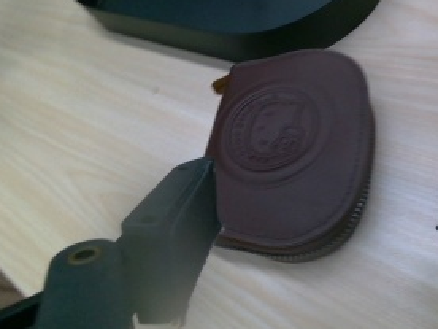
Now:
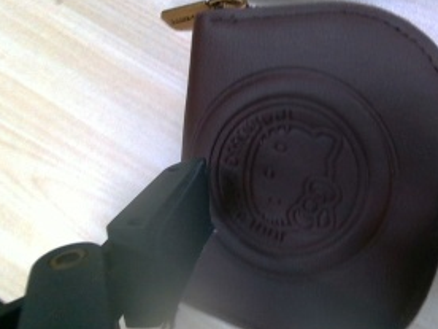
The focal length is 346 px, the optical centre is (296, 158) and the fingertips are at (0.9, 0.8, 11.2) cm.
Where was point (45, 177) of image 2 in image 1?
[110, 192]
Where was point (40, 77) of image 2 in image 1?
[130, 131]
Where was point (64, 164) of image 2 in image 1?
[126, 181]
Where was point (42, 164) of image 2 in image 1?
[111, 184]
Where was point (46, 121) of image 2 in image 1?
[124, 156]
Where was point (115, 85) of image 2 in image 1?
[175, 129]
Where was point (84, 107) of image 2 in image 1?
[151, 144]
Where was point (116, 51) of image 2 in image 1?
[181, 111]
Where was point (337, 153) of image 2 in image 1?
[301, 112]
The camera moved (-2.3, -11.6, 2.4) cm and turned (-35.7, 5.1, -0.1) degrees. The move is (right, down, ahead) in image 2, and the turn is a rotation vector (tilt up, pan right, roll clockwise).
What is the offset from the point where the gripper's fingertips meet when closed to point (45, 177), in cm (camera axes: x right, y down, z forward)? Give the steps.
Same point in image 1: (110, 192)
Lens distortion: small
Corrected for the turn = (110, 192) rotated by (35.7, -5.1, 0.1) degrees = (34, -48)
Shift in y = -48 - 177 = -225 px
Pixels from centre = -48 - 158 = -206 px
Depth = (focal length × move down - pixels from centre × move ahead) / shift = (346 × (-11.6) - (-206) × 2.4) / (-225) = (-4013.6 - (-494.4)) / (-225) = -3519.2 / (-225) = 15.6 cm
Right of the camera ≈ -11.5 cm
Down from the camera ≈ 0.9 cm
From the fingertips = (right, down, depth) - fingertips = (-11.5, 0.9, 15.6) - (0.9, 0.8, 11.2) = (-12.4, 0.1, 4.4) cm
If I closed now, would that point be between the fingertips? no
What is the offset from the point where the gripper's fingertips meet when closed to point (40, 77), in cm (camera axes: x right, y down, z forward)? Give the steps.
Same point in image 1: (130, 131)
Lens distortion: small
Corrected for the turn = (130, 131) rotated by (35.7, -5.1, 0.1) degrees = (29, -146)
Shift in y = -146 - 77 = -223 px
Pixels from centre = -146 - 158 = -304 px
Depth = (focal length × move down - pixels from centre × move ahead) / shift = (346 × (-11.6) - (-304) × 2.4) / (-223) = (-4013.6 - (-729.6)) / (-223) = -3284 / (-223) = 14.7 cm
Right of the camera = (x - centre x) × depth / focal length = (40 - 296) × 14.7 / 346 = -10.9 cm
Down from the camera = (y - centre y) × depth / focal length = (77 - 158) × 14.7 / 346 = -3.4 cm
From the fingertips = (right, down, depth) - fingertips = (-10.9, -3.4, 14.7) - (0.9, 0.8, 11.2) = (-11.8, -4.2, 3.5) cm
If I closed now, would that point be between the fingertips? no
